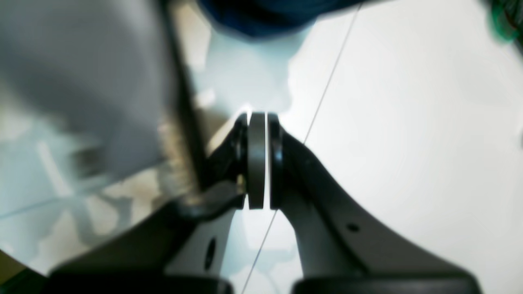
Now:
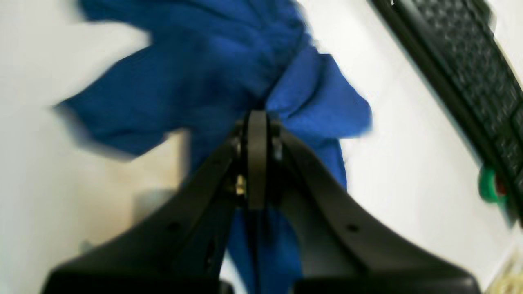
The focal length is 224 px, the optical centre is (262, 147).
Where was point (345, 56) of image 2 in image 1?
out of view
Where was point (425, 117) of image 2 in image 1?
out of view
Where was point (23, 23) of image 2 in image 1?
out of view
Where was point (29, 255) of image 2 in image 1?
[54, 137]
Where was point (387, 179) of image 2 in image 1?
[399, 24]
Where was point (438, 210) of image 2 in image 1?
[454, 52]
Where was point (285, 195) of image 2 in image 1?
on the gripper
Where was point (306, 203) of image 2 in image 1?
on the gripper
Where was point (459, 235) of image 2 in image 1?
[478, 76]
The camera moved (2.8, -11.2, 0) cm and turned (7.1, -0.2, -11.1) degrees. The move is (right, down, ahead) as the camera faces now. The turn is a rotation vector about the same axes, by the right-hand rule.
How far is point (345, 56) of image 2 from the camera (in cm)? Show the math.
Match in image 1: out of view, so can't triangulate
Estimated depth ~ 26.2 cm
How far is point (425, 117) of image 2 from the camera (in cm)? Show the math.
Match in image 1: out of view, so can't triangulate
Estimated depth ~ 27.9 cm
